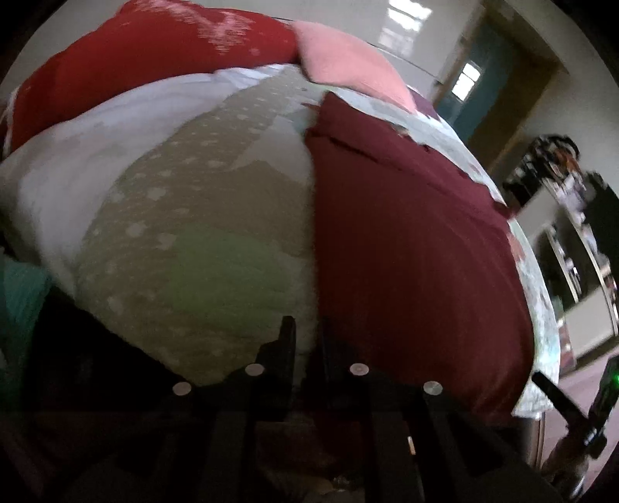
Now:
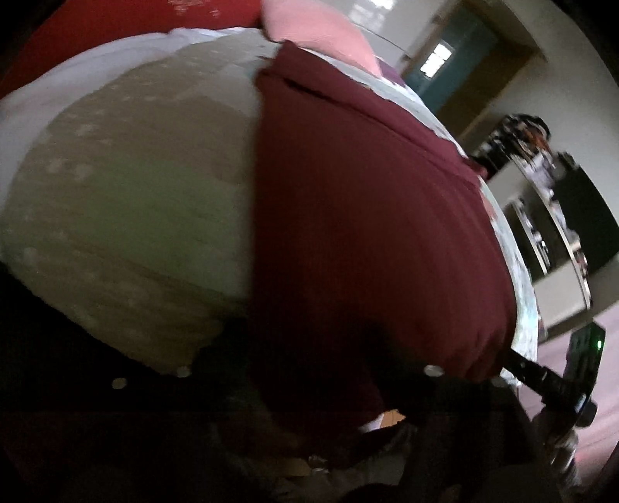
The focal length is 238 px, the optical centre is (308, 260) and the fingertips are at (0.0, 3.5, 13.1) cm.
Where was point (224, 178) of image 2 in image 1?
[290, 253]
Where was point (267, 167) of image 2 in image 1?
[324, 242]
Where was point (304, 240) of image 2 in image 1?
[354, 308]
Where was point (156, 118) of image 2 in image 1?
[223, 187]
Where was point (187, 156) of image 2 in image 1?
[257, 229]
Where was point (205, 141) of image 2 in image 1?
[270, 214]
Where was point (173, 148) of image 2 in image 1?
[244, 221]
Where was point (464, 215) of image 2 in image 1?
[490, 262]
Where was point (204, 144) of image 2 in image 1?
[270, 215]
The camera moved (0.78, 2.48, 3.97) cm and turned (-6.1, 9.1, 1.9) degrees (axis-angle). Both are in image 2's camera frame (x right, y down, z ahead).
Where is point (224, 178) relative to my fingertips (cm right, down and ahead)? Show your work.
Same point in image 1: (290, 253)
Lens distortion: too large to triangulate
Depth by eye ≈ 12.7 cm
Right of the camera ≈ -4.9 cm
Down from the camera ≈ -4.8 cm
From the fingertips = (right, down, depth) - fingertips = (-4.9, -4.8, 12.7) - (0.0, 3.5, 13.1) = (-4.9, -8.3, -0.4) cm
If I closed now, would that point be between the fingertips? no
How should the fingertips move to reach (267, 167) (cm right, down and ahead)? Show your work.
Same point in image 1: (324, 242)
Lens distortion: too large to triangulate
Depth by eye ≈ 13.7 cm
Right of the camera ≈ -2.5 cm
Down from the camera ≈ -5.7 cm
From the fingertips = (right, down, depth) - fingertips = (-2.5, -5.7, 13.7) - (0.0, 3.5, 13.1) = (-2.5, -9.2, 0.6) cm
If I closed now, would that point be between the fingertips? no
